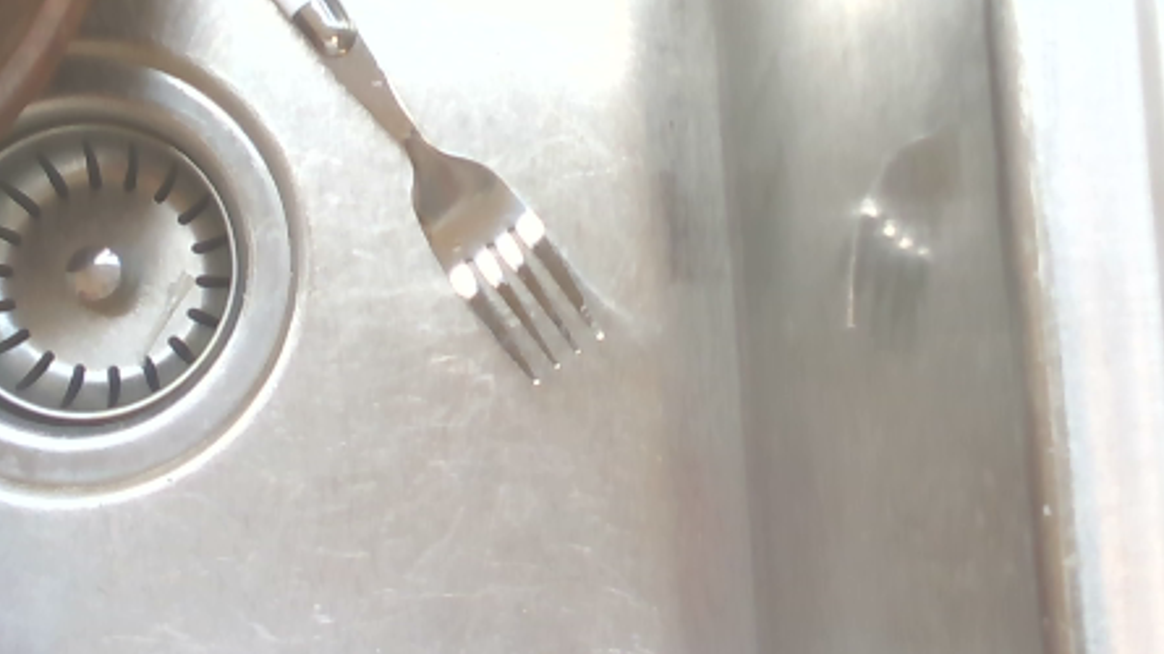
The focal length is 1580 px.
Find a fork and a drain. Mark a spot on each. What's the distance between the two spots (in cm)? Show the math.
Fork: at (482, 231), depth ≈ 41.0 cm
Drain: at (87, 244), depth ≈ 41.3 cm
Gap across the image ≈ 10.3 cm
Depth gap = 41.3 - 41.0 = 0.3 cm
Distance = sqrt(gap across the image^2 + depth gap^2) = sqrt(10.3^2 + 0.3^2) = 10.3 cm
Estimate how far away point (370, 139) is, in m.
0.41
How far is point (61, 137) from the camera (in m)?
0.41
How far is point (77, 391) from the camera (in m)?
0.41
